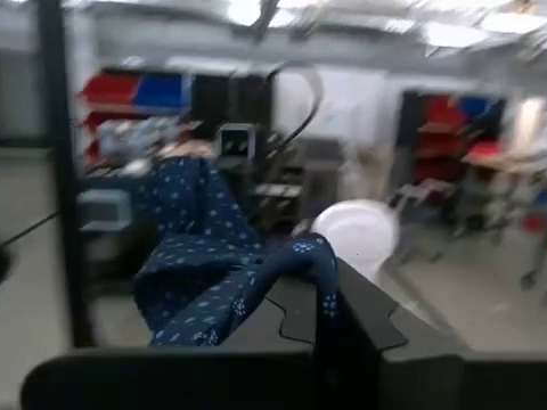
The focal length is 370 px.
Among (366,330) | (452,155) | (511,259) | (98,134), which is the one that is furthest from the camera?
(452,155)

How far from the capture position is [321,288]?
85mm

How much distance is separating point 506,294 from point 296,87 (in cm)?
318.0

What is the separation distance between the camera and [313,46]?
448.5 centimetres

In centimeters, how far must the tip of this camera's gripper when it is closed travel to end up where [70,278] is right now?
62.2

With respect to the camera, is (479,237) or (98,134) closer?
(98,134)

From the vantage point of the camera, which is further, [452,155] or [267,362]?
[452,155]

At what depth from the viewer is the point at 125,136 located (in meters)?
2.473

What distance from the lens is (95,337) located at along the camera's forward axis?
0.660 m

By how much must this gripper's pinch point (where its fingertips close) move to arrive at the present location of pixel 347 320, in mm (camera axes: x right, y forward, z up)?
(1, -32, -5)

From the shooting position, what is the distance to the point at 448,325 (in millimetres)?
2491

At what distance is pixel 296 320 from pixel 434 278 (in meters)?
3.463

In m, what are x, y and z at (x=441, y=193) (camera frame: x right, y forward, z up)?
(1.873, 4.037, 0.133)

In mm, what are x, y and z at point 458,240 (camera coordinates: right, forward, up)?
(2104, 4102, -407)

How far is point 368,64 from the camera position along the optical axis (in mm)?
4510

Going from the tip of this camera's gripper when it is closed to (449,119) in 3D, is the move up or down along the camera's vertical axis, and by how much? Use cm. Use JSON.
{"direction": "up", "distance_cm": 102.5}

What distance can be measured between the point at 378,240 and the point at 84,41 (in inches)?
172.32

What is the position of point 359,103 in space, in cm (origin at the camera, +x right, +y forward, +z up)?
(108.7, 461.0, 128.0)

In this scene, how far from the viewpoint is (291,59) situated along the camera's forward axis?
4.522 meters

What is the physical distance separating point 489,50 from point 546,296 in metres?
3.084

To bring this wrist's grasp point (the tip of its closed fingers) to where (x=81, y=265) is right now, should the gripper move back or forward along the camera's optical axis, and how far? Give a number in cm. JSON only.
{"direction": "forward", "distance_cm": 50.6}

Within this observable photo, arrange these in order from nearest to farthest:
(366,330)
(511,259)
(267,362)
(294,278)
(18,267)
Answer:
1. (267,362)
2. (366,330)
3. (294,278)
4. (18,267)
5. (511,259)

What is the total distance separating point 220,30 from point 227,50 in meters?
0.243

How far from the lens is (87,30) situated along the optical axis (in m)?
4.435

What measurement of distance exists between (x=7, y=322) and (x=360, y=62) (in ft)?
14.097

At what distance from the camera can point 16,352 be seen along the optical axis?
2093mm

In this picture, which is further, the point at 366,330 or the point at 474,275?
the point at 474,275
